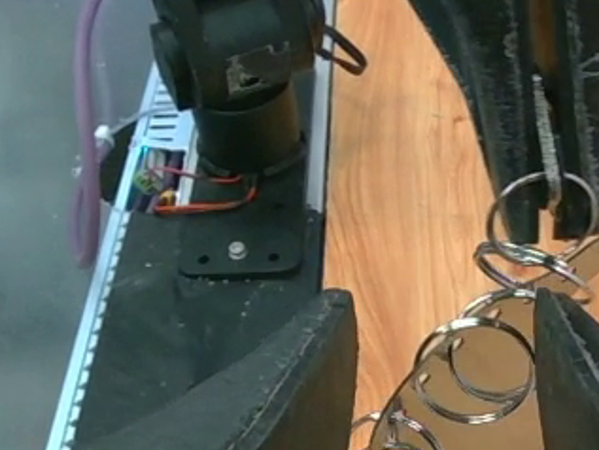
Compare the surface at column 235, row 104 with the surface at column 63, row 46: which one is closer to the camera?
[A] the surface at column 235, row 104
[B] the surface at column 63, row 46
A
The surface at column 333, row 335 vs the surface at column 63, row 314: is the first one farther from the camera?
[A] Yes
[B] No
B
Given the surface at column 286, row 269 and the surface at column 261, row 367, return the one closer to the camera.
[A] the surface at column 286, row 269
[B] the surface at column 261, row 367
B
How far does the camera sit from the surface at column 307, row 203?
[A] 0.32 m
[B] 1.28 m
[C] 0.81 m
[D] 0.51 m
D
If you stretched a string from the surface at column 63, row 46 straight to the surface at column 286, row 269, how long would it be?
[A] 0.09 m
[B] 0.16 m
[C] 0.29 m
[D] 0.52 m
C
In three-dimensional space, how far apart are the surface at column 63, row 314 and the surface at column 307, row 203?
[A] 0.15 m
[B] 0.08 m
A
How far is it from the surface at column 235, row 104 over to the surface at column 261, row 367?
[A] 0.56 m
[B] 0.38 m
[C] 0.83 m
B
